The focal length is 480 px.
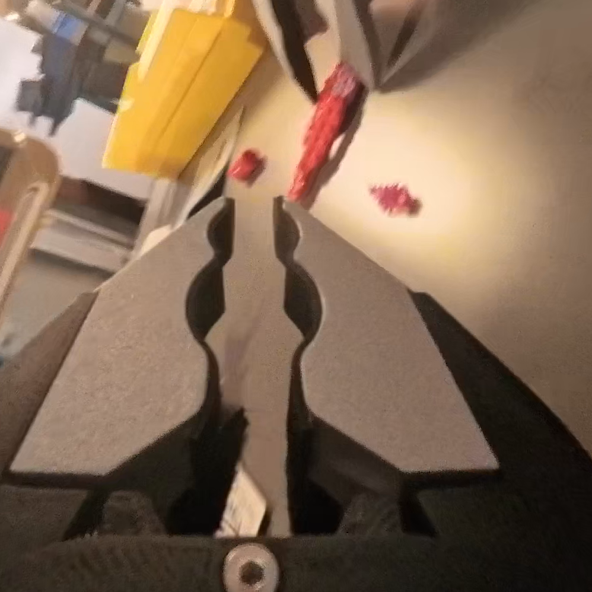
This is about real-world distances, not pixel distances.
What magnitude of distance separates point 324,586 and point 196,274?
6.2 centimetres

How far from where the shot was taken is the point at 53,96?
2.371 metres

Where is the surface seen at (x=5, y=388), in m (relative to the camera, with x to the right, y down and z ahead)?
(-0.046, 0.014, 0.073)

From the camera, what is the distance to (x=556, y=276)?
0.131 metres

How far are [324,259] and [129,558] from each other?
0.226ft

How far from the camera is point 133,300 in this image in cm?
9.2

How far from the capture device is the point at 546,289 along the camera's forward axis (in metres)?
0.133

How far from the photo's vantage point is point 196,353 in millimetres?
82

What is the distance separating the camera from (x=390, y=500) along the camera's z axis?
6.7 cm

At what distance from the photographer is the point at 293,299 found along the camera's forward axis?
10.9cm

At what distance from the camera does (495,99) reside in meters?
0.169

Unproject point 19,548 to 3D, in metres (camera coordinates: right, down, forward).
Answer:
(-0.033, 0.029, 0.057)

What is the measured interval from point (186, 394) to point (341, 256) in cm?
4.9
